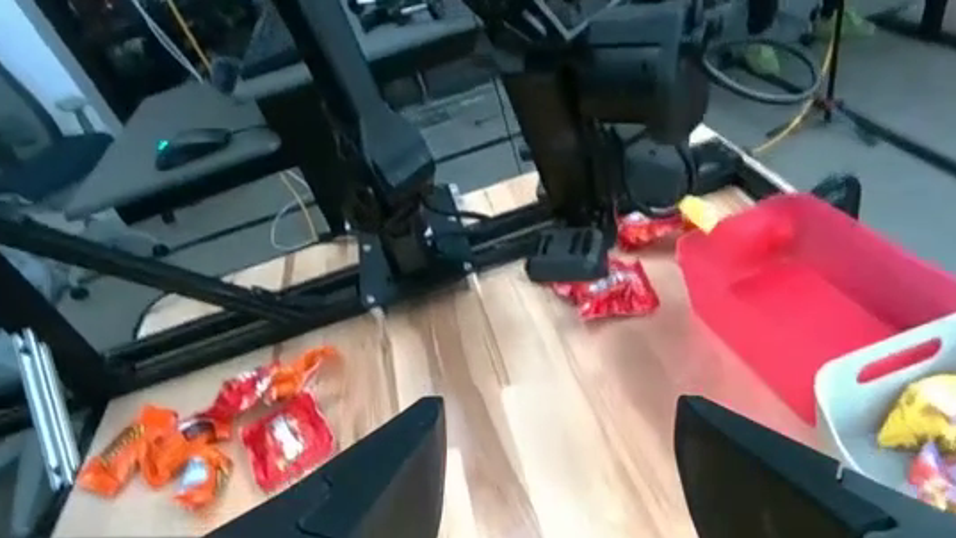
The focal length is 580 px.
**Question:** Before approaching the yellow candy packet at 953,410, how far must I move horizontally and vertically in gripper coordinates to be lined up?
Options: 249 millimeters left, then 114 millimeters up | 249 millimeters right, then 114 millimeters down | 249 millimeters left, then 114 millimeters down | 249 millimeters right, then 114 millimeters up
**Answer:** 249 millimeters right, then 114 millimeters down

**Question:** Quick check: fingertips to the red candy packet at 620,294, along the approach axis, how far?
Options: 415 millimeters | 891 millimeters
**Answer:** 415 millimeters

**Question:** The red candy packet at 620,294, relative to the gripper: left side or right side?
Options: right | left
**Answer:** right

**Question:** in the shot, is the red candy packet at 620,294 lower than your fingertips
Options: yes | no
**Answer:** no

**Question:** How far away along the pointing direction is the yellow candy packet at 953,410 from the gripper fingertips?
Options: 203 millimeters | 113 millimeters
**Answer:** 203 millimeters

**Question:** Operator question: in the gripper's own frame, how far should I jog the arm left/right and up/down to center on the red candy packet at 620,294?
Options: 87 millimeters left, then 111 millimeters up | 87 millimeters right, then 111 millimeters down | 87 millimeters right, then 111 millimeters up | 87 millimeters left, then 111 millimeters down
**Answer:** 87 millimeters right, then 111 millimeters down

